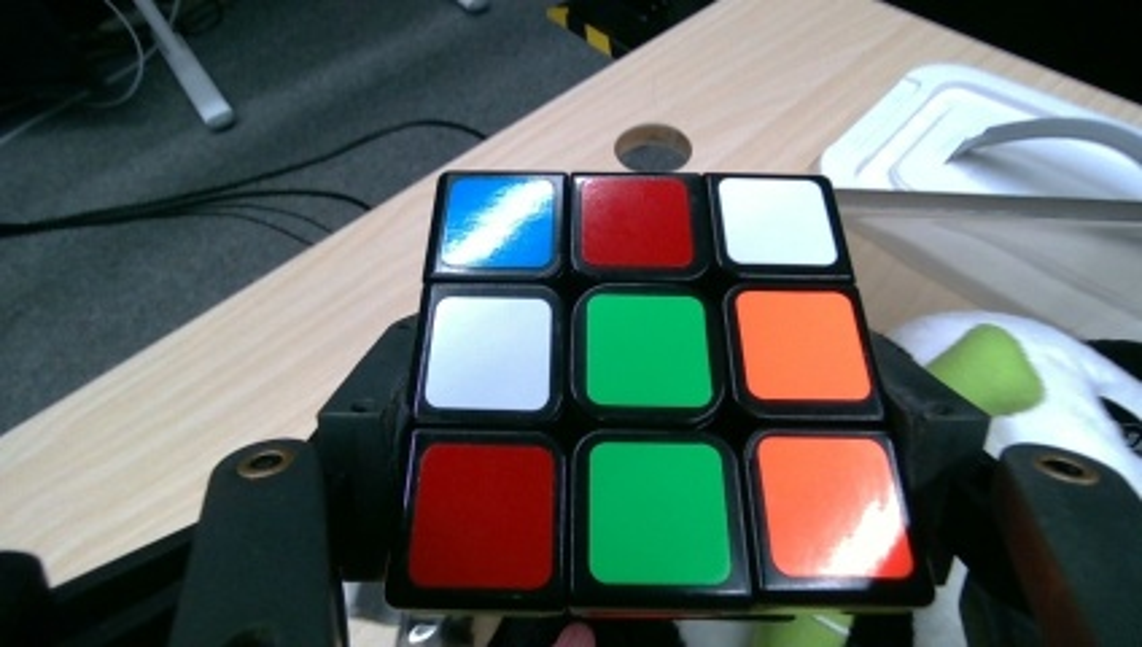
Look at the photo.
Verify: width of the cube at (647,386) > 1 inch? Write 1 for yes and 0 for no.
1
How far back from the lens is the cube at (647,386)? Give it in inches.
roughly 3.0 inches
